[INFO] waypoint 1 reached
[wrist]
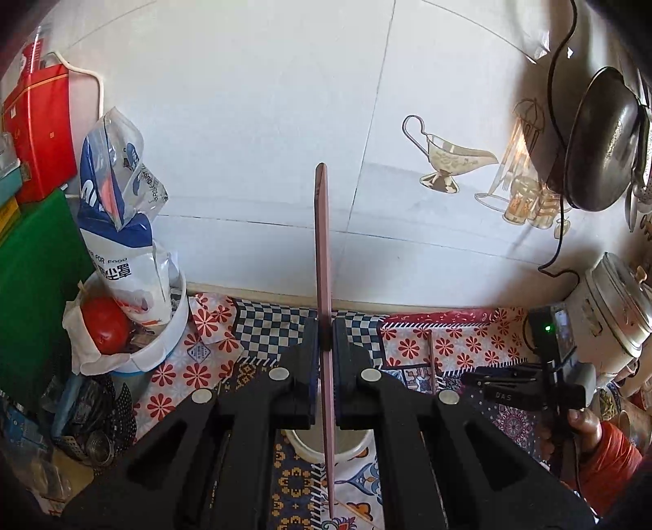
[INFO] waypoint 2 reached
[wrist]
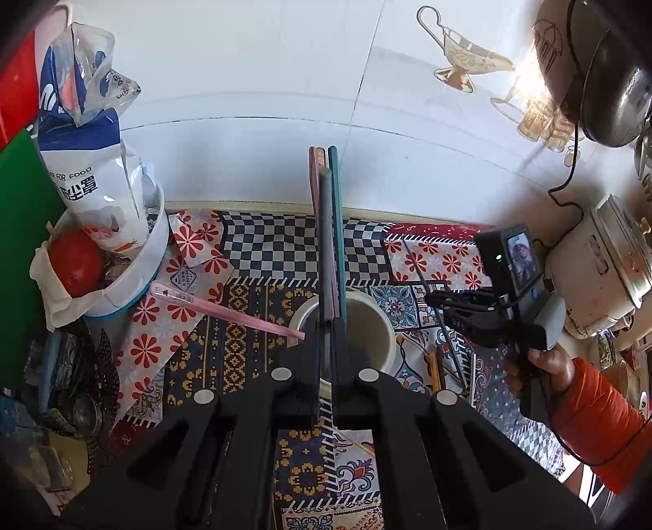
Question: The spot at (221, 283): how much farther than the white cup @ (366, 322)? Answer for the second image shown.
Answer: 74 mm.

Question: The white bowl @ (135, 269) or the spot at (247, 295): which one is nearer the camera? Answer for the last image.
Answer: The white bowl @ (135, 269).

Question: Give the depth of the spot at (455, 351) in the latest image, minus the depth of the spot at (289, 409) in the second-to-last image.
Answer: 234 mm.

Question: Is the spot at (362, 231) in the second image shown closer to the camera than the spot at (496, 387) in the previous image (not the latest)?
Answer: Nope.

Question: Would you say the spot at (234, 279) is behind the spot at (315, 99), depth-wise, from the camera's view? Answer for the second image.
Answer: Yep.

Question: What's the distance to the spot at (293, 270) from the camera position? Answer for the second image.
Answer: 328 mm.

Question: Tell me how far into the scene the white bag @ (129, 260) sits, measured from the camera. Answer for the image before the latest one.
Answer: 187 mm.

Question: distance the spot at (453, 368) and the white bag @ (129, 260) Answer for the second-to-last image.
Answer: 480 mm.

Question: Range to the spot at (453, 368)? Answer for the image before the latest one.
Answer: 363 mm.

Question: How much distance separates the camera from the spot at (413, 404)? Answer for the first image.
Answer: 63 mm.

